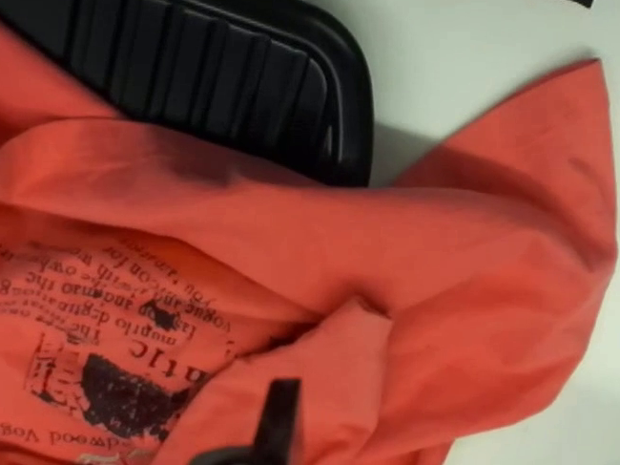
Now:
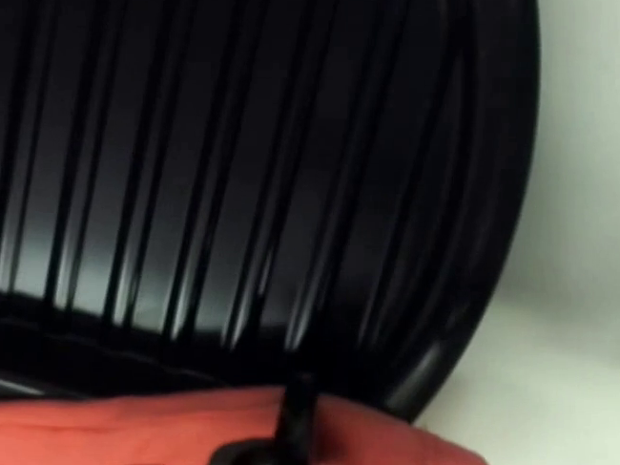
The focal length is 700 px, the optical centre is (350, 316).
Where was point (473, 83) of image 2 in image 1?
[337, 138]
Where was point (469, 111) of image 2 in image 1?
[335, 151]
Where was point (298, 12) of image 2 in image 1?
[236, 79]
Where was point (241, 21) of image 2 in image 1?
[201, 81]
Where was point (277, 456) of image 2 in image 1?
on the gripper
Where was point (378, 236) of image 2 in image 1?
hidden
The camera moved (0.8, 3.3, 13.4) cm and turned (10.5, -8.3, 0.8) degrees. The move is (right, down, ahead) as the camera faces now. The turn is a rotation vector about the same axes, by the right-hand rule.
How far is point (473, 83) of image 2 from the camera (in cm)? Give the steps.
Match in image 1: (337, 138)
Lens distortion: small
Without the rotation = (337, 138) rotated by (-10.5, 8.3, -0.8) degrees = (437, 269)
Disparity in y = 269 - 83 = 186 px
Pixels from centre = 269 - 316 = -47 px
Depth = (focal length × move down - pixels from centre × move ahead) / disparity = (700 × 3.3 - (-47) × 13.4) / 186 = (2310 - (-629.8)) / 186 = 2939.8 / 186 = 15.8 cm
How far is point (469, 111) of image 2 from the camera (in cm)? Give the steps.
Match in image 1: (335, 151)
Lens distortion: small
Without the rotation = (335, 151) rotated by (-10.5, 8.3, -0.8) degrees = (435, 281)
Disparity in y = 281 - 111 = 170 px
Pixels from centre = 281 - 316 = -35 px
Depth = (focal length × move down - pixels from centre × move ahead) / disparity = (700 × 3.3 - (-35) × 13.4) / 170 = (2310 - (-469)) / 170 = 2779 / 170 = 16.3 cm
